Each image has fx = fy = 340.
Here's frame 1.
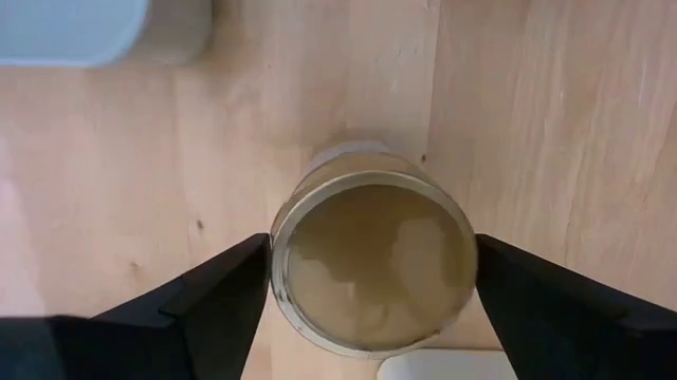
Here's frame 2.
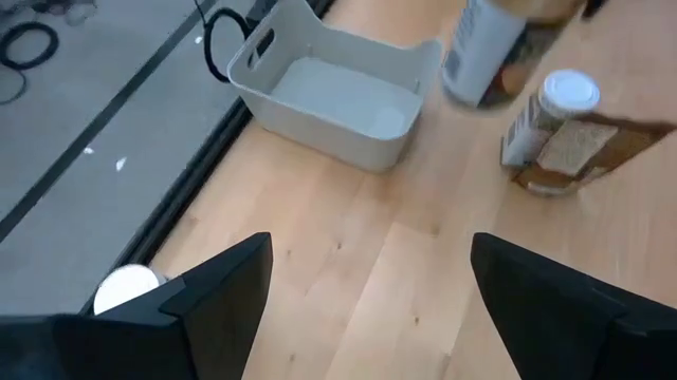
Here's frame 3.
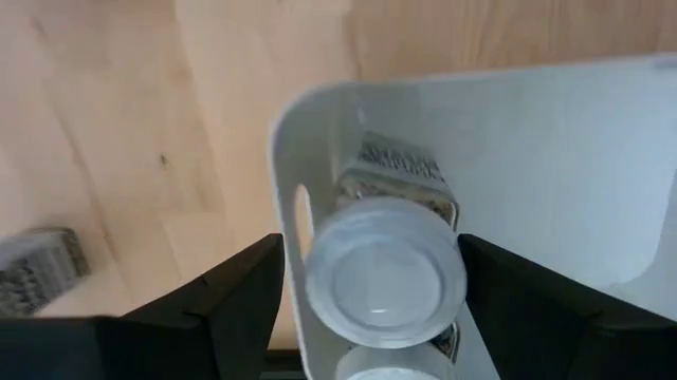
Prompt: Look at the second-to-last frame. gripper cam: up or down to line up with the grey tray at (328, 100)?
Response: Up

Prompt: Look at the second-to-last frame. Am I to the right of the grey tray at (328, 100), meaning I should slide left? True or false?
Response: True

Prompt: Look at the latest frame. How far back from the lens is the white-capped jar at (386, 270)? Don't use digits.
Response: Nine centimetres

